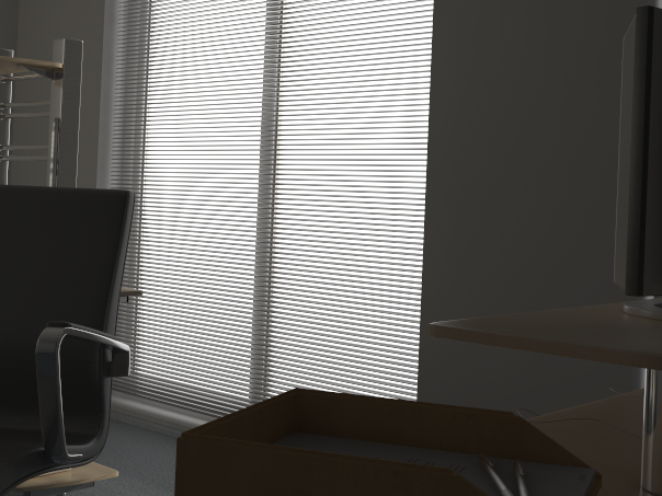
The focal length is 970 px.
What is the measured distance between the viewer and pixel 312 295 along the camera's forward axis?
158 inches

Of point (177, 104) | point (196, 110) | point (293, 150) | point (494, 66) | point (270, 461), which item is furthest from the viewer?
point (177, 104)

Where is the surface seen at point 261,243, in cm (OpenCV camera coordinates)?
(-30, -2, 418)

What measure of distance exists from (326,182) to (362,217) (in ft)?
1.16

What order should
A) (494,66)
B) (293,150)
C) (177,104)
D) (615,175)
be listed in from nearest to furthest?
(615,175) < (494,66) < (293,150) < (177,104)

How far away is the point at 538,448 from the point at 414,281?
2588 mm

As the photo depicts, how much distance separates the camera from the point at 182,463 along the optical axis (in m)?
0.79

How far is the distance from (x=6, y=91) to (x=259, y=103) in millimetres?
1043

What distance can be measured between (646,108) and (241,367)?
10.7 feet

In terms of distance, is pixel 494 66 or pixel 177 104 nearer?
pixel 494 66

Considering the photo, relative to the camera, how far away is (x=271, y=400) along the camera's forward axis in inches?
37.1

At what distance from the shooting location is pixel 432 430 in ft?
3.08

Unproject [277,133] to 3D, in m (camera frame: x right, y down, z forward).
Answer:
(-0.23, -0.49, 4.14)

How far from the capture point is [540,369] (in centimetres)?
306

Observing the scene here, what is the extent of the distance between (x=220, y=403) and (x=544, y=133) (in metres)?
1.93

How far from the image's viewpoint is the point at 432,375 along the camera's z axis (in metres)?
3.35

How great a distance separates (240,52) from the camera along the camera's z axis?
411 centimetres

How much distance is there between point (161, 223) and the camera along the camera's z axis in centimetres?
450

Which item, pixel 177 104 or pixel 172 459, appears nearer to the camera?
pixel 172 459

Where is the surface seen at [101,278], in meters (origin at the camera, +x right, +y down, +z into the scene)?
(-0.52, 0.07, 2.24)

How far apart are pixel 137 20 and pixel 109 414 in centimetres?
281

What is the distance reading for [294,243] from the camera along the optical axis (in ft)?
12.8

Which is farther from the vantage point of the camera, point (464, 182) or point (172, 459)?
point (172, 459)
